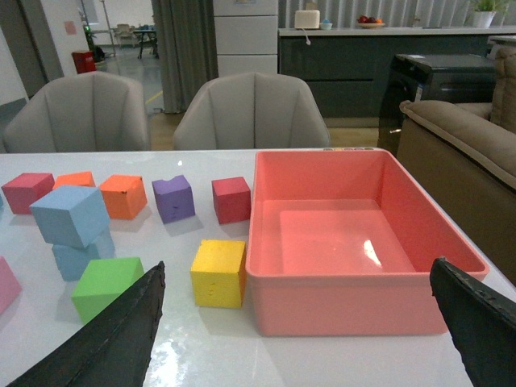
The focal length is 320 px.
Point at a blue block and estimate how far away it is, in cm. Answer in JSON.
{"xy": [70, 214], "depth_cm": 39.4}
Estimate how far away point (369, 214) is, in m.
0.591
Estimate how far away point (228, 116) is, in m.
1.053
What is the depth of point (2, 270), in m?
0.406
